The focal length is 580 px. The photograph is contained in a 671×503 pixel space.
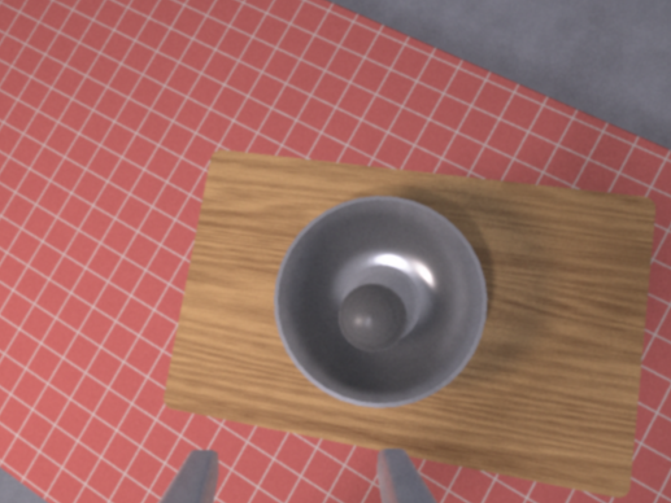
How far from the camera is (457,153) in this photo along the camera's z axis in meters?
0.489

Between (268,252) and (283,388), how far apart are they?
0.376ft

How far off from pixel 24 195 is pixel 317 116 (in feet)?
0.930

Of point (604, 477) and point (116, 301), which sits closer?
point (604, 477)

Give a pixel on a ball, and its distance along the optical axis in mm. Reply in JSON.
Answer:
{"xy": [373, 316], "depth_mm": 418}

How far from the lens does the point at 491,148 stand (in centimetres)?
48.6

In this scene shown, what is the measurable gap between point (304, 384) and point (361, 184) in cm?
17.3

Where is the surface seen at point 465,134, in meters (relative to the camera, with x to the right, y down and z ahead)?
(0.108, -0.098, 0.491)

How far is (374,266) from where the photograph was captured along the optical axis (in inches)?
18.80

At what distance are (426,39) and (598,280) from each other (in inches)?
41.69

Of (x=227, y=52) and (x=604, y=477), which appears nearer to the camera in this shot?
(x=604, y=477)

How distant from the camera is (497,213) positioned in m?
0.476

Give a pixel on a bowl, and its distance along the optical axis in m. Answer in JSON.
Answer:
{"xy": [396, 261], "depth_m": 0.475}

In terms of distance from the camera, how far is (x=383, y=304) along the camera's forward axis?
42.1 centimetres

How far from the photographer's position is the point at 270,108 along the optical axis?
1.701 feet

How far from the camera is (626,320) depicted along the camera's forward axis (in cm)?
44.9

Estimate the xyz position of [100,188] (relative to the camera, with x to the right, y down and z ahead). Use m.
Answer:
(-0.215, -0.058, 0.527)

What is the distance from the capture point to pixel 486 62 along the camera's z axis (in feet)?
4.431

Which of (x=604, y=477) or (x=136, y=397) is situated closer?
(x=604, y=477)
